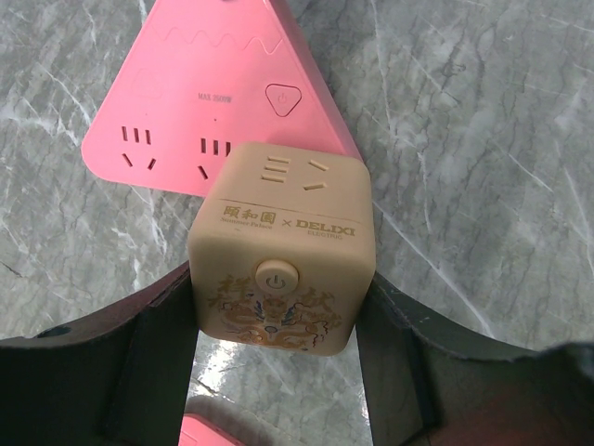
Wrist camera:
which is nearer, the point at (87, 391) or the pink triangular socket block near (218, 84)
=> Between the point at (87, 391) and the pink triangular socket block near (218, 84), the one more in the foreground is the point at (87, 391).
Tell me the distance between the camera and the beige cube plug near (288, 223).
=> The camera sees the beige cube plug near (288, 223) at a depth of 11.0 cm.
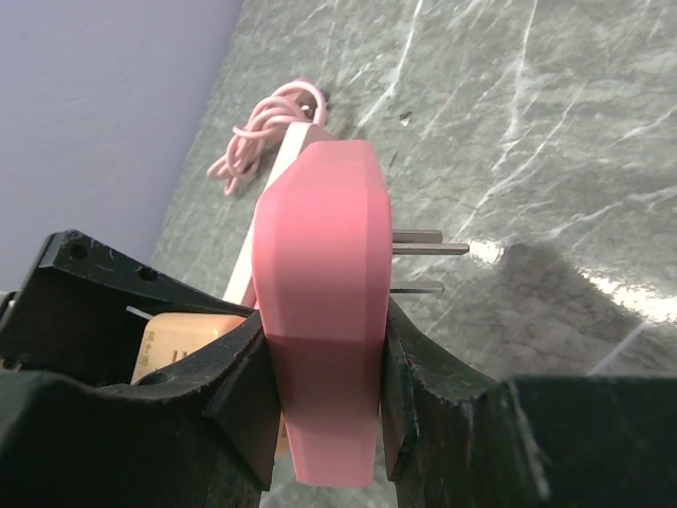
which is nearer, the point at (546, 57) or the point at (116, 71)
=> Between the point at (546, 57) and the point at (116, 71), the one more in the foreground is the point at (546, 57).
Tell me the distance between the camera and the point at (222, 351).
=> The camera sees the point at (222, 351) at a depth of 9.1 cm.
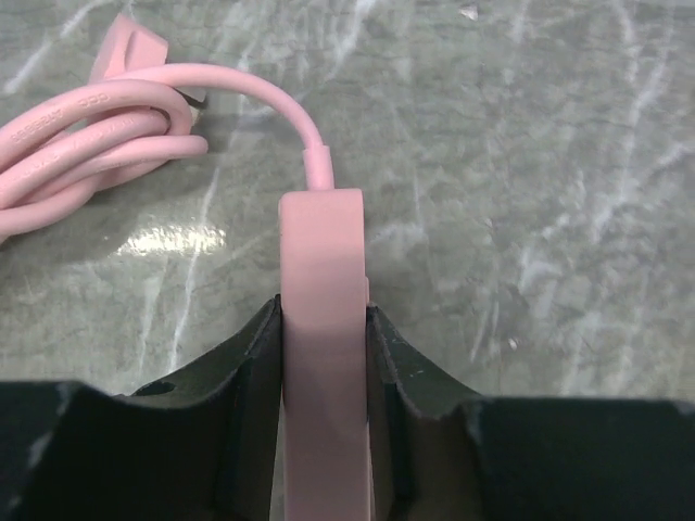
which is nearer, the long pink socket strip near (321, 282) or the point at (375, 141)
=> Between the long pink socket strip near (321, 282) and the point at (375, 141), the one more in the foreground is the long pink socket strip near (321, 282).
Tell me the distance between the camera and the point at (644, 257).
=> The camera sees the point at (644, 257) at a depth of 21.9 cm.
